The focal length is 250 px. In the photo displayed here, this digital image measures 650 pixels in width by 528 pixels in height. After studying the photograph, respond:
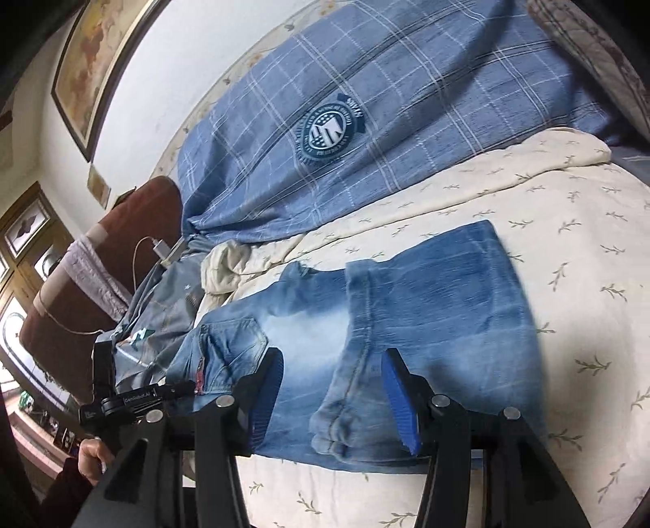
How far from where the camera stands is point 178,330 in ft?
1.50

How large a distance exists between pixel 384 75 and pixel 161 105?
0.98 m

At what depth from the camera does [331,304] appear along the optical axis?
10.30 inches

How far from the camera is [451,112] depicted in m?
0.30

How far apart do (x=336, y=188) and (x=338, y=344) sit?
314 millimetres

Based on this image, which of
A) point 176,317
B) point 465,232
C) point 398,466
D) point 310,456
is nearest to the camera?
point 398,466

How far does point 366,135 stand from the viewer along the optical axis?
382 millimetres

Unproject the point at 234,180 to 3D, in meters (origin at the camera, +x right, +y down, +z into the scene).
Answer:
(-0.243, -0.272, 0.565)

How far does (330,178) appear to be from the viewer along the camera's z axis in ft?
1.41

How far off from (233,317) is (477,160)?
42.1cm

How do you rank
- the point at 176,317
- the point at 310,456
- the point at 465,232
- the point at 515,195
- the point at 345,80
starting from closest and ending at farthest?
the point at 310,456 < the point at 465,232 < the point at 515,195 < the point at 345,80 < the point at 176,317

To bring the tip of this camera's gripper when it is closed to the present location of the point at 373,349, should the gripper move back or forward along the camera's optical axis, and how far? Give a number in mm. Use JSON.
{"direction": "forward", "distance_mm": 52}

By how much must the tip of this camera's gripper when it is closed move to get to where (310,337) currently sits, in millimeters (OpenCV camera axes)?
(-20, 14, 116)

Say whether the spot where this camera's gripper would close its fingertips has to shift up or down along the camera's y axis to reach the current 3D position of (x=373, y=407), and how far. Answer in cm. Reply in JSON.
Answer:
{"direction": "down", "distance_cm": 4.1}

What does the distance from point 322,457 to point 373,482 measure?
0.04 metres

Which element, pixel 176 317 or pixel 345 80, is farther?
pixel 176 317

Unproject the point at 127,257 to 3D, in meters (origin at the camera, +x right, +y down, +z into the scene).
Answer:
(-0.753, -0.109, 0.705)

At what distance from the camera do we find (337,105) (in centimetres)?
38.3

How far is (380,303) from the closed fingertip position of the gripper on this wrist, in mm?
81

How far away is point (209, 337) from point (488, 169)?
0.45 metres

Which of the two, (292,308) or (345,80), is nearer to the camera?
(292,308)

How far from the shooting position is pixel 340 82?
1.172 ft

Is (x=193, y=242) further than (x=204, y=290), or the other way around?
(x=193, y=242)

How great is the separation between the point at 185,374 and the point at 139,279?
0.52 m

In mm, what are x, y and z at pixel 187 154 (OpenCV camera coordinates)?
(-424, -396, 584)

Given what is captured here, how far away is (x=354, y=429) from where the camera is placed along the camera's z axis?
135 millimetres

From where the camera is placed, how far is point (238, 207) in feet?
1.70
